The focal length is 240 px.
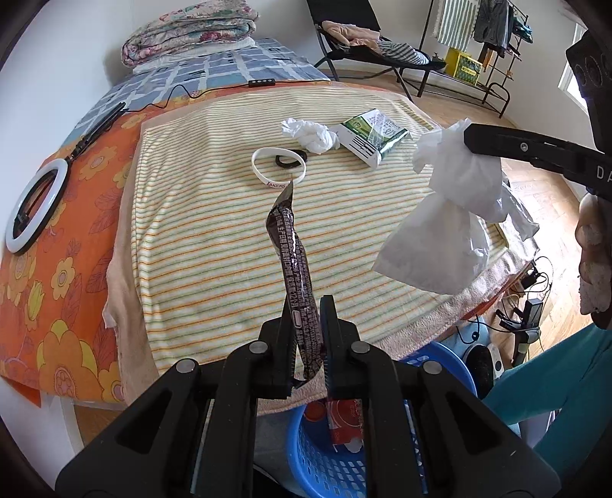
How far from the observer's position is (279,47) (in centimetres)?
93.9

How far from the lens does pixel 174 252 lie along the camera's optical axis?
0.217m

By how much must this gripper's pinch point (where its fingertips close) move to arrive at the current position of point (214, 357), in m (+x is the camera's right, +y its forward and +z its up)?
(-0.079, 0.041, -0.063)

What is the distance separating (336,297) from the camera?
21.5 centimetres

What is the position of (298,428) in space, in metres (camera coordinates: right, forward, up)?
(-0.009, 0.199, -0.204)

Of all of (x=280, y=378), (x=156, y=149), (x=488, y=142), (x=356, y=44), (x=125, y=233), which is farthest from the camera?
(x=356, y=44)

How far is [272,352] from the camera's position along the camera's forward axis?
3.01 inches

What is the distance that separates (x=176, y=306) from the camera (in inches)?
7.44

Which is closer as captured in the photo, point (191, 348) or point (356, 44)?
point (191, 348)

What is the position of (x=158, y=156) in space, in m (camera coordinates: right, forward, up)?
(-0.237, 0.305, 0.137)

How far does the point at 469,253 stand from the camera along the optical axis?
0.116 m

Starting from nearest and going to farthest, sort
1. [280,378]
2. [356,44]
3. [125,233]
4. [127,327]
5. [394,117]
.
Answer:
[280,378], [127,327], [125,233], [394,117], [356,44]

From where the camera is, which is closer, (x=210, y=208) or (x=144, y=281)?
(x=144, y=281)

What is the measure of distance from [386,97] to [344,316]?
0.558 m

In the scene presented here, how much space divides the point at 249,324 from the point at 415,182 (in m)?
0.291

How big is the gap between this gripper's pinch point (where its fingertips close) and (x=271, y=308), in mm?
84

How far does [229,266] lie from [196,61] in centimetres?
113.3

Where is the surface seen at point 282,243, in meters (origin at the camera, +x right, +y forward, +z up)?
(-0.009, 0.087, -0.001)

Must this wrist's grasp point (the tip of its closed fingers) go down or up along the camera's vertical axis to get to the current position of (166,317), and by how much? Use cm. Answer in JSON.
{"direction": "down", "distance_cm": 3.5}

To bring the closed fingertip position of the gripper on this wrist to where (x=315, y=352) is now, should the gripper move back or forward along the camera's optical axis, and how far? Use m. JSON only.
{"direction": "back", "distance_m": 0.050}

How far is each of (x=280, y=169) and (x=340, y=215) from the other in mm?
102

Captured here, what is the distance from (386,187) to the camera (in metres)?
0.300

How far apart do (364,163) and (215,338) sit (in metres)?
0.292

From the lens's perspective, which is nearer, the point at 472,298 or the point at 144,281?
the point at 144,281

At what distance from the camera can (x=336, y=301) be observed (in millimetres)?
212

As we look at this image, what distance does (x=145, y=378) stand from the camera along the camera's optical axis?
0.148 m

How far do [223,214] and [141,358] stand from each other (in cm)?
17.5
